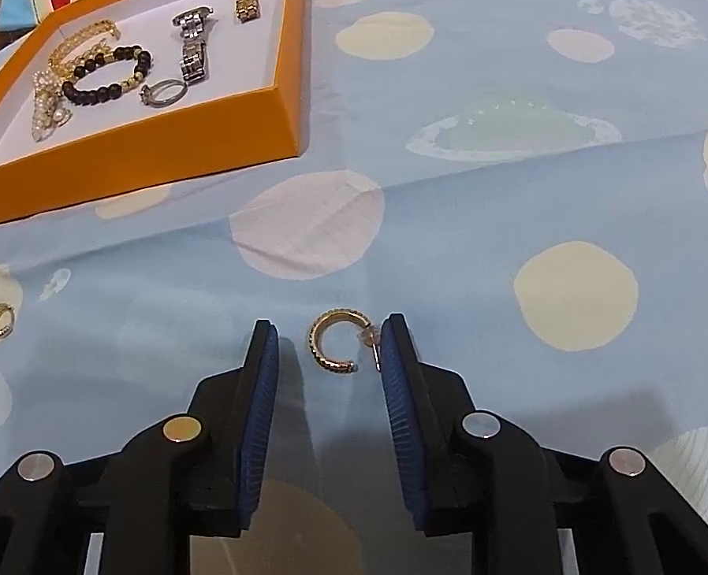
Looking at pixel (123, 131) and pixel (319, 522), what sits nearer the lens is pixel (319, 522).
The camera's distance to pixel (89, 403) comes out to 13.7 cm.
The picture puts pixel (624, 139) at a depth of 14.7 cm.
